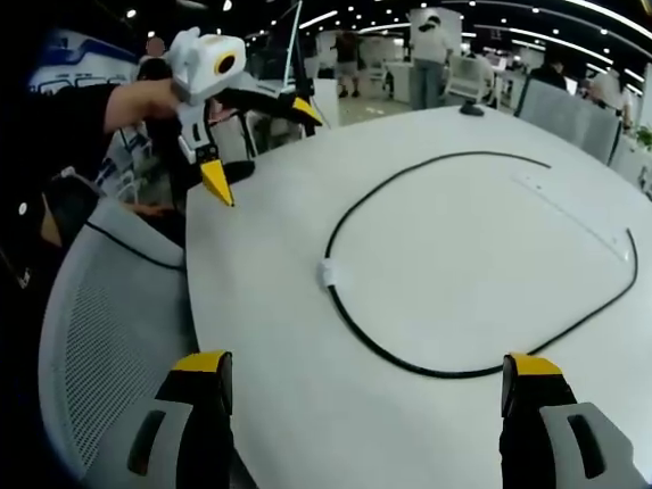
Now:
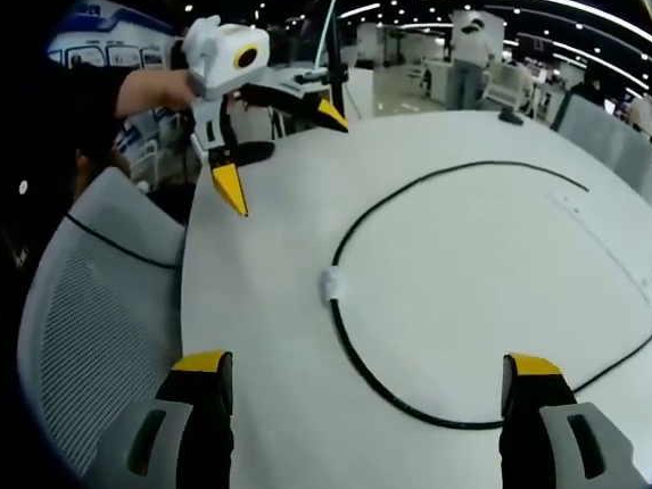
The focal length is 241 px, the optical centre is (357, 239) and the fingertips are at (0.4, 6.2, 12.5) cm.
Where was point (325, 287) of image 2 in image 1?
[322, 276]
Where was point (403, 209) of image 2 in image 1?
[382, 203]
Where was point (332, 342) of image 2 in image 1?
[335, 322]
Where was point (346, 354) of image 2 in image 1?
[350, 330]
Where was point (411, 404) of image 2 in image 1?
[411, 362]
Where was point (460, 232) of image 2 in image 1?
[435, 217]
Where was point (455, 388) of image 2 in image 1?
[447, 345]
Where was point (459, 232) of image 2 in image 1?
[434, 217]
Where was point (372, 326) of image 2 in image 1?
[368, 304]
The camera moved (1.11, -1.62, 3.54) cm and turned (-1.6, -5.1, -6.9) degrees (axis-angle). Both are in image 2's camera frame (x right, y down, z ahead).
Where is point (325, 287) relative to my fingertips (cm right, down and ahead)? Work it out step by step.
Same point in image 1: (322, 276)
Lens distortion: small
Corrected for the turn = (322, 276) rotated by (1.6, 5.1, 6.9) degrees = (340, 266)
Shift in y = 266 − 287 = -21 px
Pixels from centre = 266 − 239 = 27 px
Depth = (focal length × move down − pixels from centre × move ahead) / shift = (241 × (-1.62) − 27 × 3.54) / (-21) = (-390.42 − 95.58) / (-21) = -486 / (-21) = 23.1 cm
Right of the camera = (x − centre x) × depth / focal length = (325 − 357) × 23.1 / 241 = -3.1 cm
Down from the camera = (y − centre y) × depth / focal length = (287 − 239) × 23.1 / 241 = 4.6 cm
Offset = (right, down, depth) − fingertips = (-3.1, 4.6, 23.1) − (0.4, 6.2, 12.5) = (-3.5, -1.6, 10.6) cm
Between the fingers? no
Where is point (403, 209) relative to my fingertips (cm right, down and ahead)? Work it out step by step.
Same point in image 1: (382, 203)
Lens distortion: small
Corrected for the turn = (382, 203) rotated by (1.6, 5.1, 6.9) degrees = (409, 200)
Shift in y = 200 − 209 = -9 px, too small to triangulate
Depth by eye ≈ 31.0 cm
Right of the camera = (x − centre x) × depth / focal length = (403 − 357) × 31.0 / 241 = 5.9 cm
Down from the camera = (y − centre y) × depth / focal length = (209 − 239) × 31.0 / 241 = -3.9 cm
Offset = (right, down, depth) − fingertips = (5.9, -3.9, 31.0) − (0.4, 6.2, 12.5) = (5.5, -10.1, 18.5) cm
Between the fingers? no
